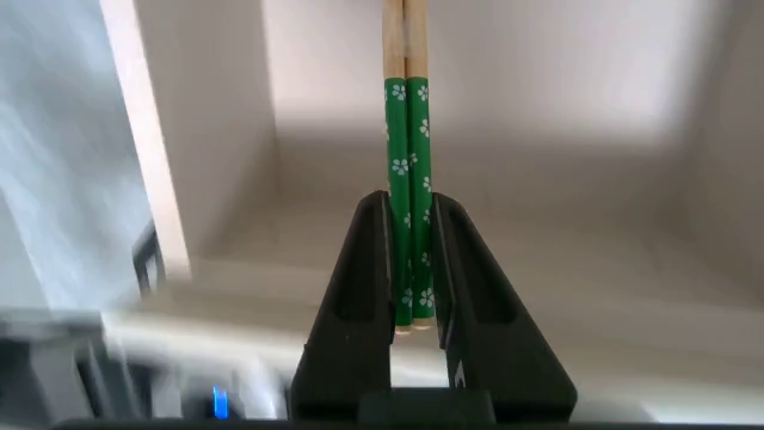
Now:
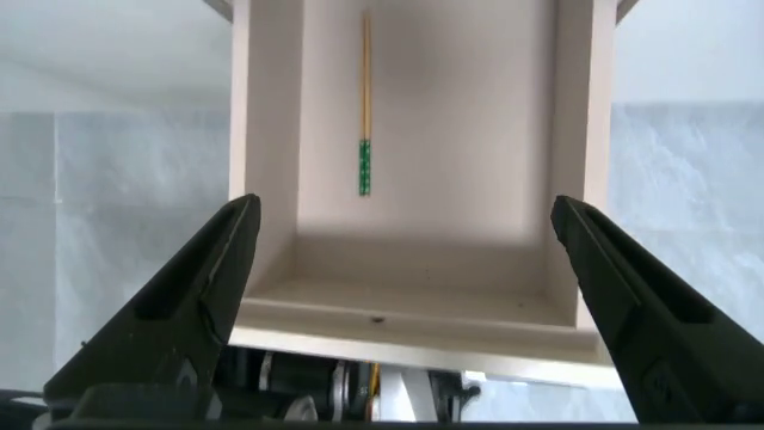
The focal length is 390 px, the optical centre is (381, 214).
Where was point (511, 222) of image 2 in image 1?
[639, 104]
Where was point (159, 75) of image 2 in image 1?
out of view
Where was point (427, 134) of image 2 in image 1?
out of view
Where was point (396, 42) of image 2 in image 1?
out of view
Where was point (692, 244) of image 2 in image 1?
out of view
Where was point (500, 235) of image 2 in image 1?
[619, 129]
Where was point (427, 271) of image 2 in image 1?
[490, 187]
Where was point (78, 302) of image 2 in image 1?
[39, 207]
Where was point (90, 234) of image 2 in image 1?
[23, 126]
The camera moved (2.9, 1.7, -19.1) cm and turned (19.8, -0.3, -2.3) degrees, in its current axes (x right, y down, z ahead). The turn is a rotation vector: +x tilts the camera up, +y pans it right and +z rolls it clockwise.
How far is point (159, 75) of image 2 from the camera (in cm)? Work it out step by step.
In image 1: out of view, so can't triangulate
Depth by eye: about 56.8 cm
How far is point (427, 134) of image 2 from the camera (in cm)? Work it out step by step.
In image 1: out of view, so can't triangulate
Depth by eye: about 47.8 cm
